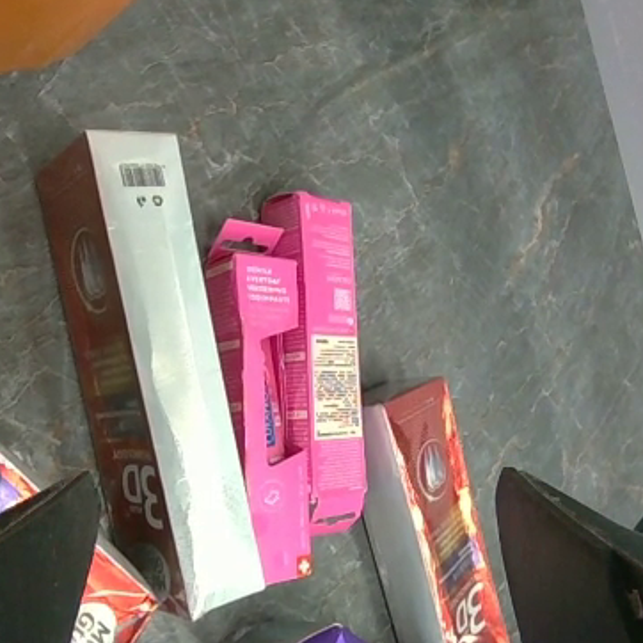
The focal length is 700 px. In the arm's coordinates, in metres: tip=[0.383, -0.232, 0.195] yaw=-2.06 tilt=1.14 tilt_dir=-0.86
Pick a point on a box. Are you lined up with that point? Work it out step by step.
Box: at (112, 194)
Where the gripper would land if lowered straight down: (26, 491)
Error right in the picture ≈ 0.007 m
Error up in the picture ≈ 0.110 m
Picture right, in the arm's axes = (cos(yaw), sin(yaw)) = (cos(-2.06), sin(-2.06)) = (-0.470, -0.883)
Picture up, in the arm's axes = (-sin(yaw), cos(yaw)) = (0.883, -0.470)
Move = error right × picture right + error up × picture up = 0.007 × (-0.470, -0.883) + 0.110 × (0.883, -0.470) = (0.094, -0.058) m
Goal = tip + move = (0.383, -0.232) + (0.094, -0.058) = (0.477, -0.290) m
Length of the move = √(0.094² + (-0.058)²) = 0.110 m
Lined up (within 0.02 m)? 0.110 ≥ 0.02, so no
